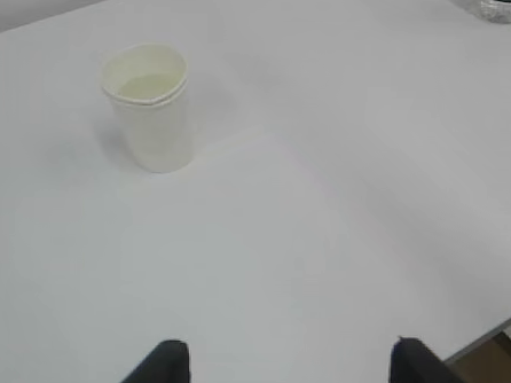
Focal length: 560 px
Sorting detections by x ascending, would the paper cup come after or before an object sitting exactly at the image centre?
[A] after
[B] before
-> B
Within the frame, could more equal-width items be lined up side by side to the left of the paper cup than to its right?
[A] no
[B] yes
-> A
